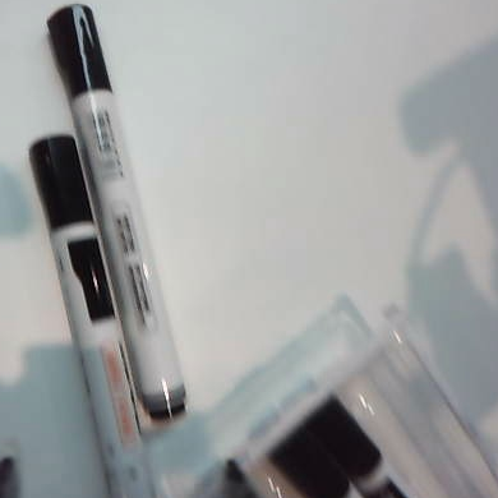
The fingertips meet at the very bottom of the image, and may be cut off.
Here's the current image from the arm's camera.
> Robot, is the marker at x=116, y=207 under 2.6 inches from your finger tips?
no
